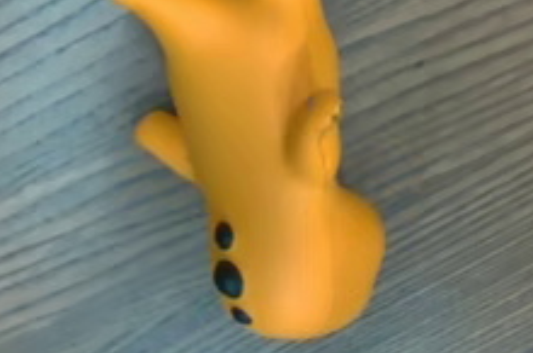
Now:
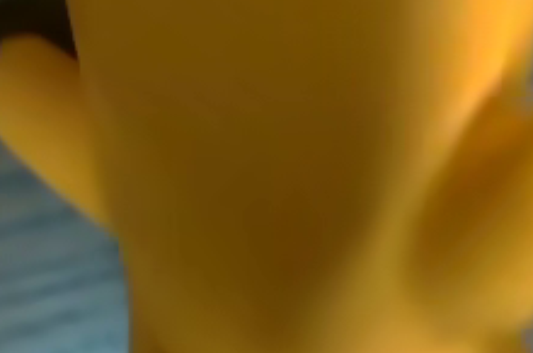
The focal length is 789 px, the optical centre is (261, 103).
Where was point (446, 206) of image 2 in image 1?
[290, 136]
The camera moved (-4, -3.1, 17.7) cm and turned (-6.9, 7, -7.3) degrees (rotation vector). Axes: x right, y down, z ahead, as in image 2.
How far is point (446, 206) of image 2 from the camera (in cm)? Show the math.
In image 1: (290, 136)
Lens distortion: small
With the camera's turn undone = (290, 136) rotated by (6.9, -7, 7.3) degrees = (195, 38)
Disparity in x = 195 - 446 = -251 px
Pixels from centre = 195 - 261 = -66 px
Depth = (focal length · move right - pixels from centre · move ahead) / disparity = (789 · (-4) - (-66) · 17.7) / (-251) = (-3156 - (-1168.2)) / (-251) = -1987.8 / (-251) = 7.9 cm
